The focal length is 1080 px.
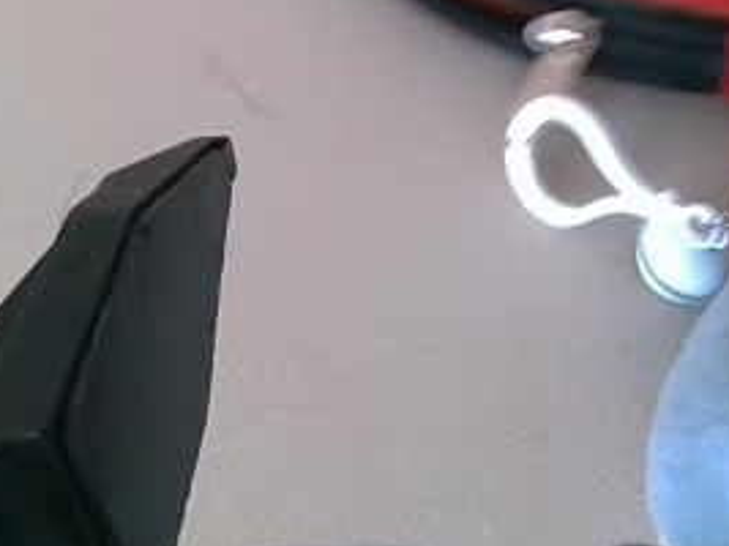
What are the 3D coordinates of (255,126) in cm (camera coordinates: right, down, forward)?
(-2.3, -3.1, 23.0)

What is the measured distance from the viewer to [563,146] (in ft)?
0.76

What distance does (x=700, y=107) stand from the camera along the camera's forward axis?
0.775 feet

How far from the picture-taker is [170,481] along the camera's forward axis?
10.2cm

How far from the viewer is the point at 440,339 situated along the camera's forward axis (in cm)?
21.1

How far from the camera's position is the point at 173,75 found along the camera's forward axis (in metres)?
0.23

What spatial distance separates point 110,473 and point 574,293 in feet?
0.47

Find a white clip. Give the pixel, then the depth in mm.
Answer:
(558, 165), 228 mm

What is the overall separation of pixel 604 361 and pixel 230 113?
0.09 m

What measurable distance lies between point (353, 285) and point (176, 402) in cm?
11.2

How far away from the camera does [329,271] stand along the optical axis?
0.709 feet

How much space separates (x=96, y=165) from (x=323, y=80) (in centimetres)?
5.1

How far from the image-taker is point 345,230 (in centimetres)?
22.0

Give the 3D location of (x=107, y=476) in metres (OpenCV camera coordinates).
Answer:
(-0.019, 0.015, 0.087)

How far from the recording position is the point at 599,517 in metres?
0.20
